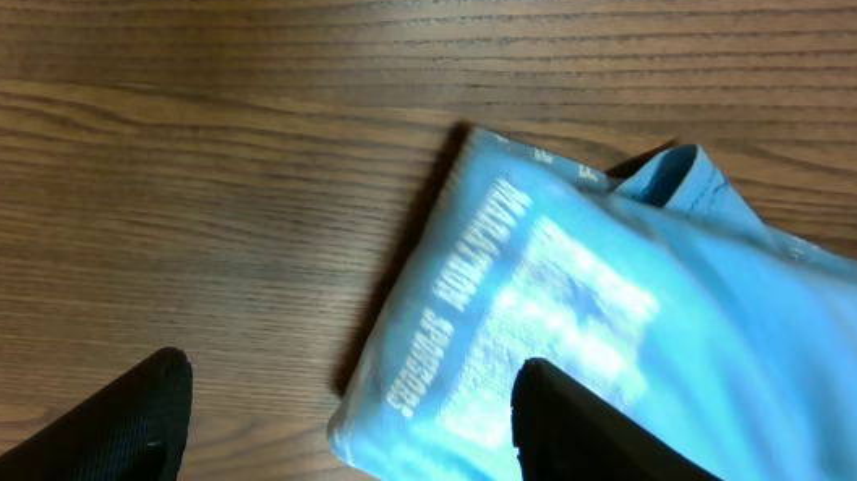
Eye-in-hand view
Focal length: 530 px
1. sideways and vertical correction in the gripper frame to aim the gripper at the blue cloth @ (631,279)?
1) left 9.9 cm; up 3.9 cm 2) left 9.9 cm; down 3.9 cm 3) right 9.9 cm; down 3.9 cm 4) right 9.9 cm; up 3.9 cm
3)
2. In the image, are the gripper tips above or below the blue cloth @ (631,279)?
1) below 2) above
1)
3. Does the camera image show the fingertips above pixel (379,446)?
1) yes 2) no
1)
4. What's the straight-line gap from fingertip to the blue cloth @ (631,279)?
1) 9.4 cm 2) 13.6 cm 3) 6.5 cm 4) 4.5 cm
2)
